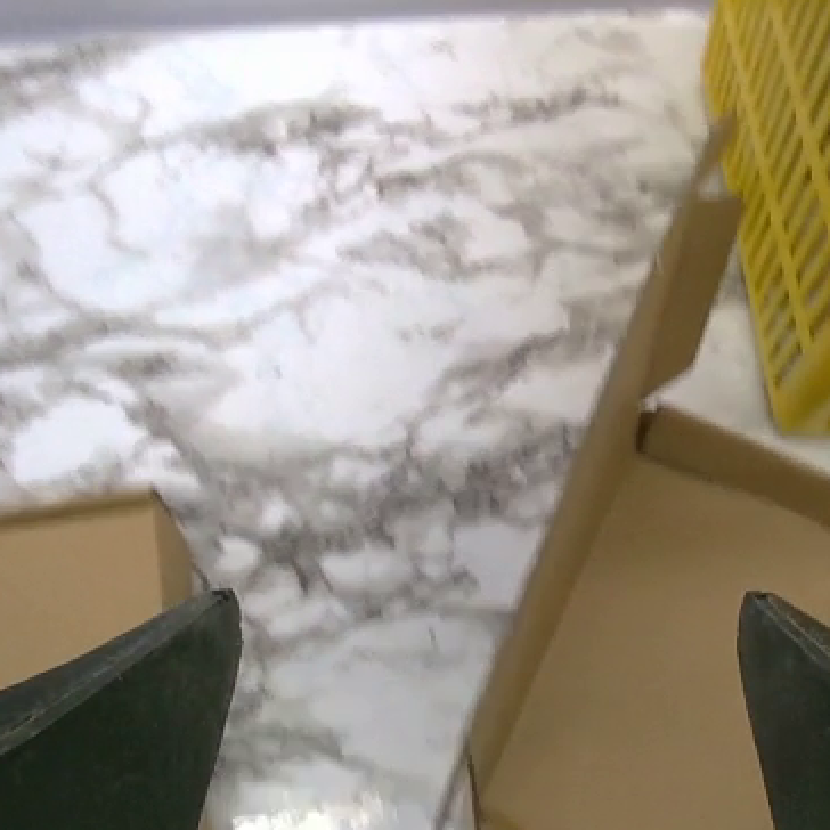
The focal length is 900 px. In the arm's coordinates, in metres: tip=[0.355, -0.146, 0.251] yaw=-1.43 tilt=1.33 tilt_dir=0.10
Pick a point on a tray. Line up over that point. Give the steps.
Tray: at (701, 628)
Going straight down, the gripper lands at: (429, 800)
Error right in the picture ≈ 0.119 m
Error up in the picture ≈ 0.075 m
Picture right, in the arm's axes = (cos(yaw), sin(yaw)) = (cos(-1.43), sin(-1.43)) = (0.140, -0.990)
Picture up, in the arm's axes = (-sin(yaw), cos(yaw)) = (0.990, 0.140)
Move = error right × picture right + error up × picture up = 0.119 × (0.140, -0.990) + 0.075 × (0.990, 0.140) = (0.091, -0.107) m
Target = tip + move = (0.355, -0.146) + (0.091, -0.107) = (0.446, -0.253) m
Length of the move = √(0.091² + (-0.107)²) = 0.140 m
Lined up to begin with (within 0.02 m)? 0.140 ≥ 0.02, so no
